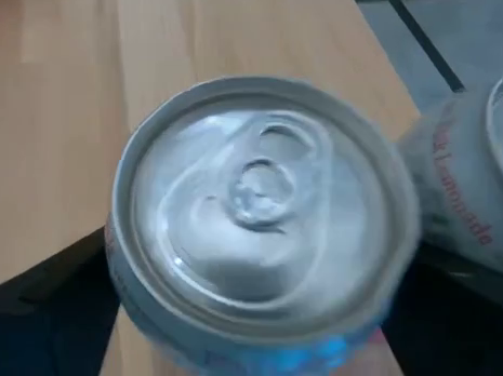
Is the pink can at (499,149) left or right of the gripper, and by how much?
2 in right
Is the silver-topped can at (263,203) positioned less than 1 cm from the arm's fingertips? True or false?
false
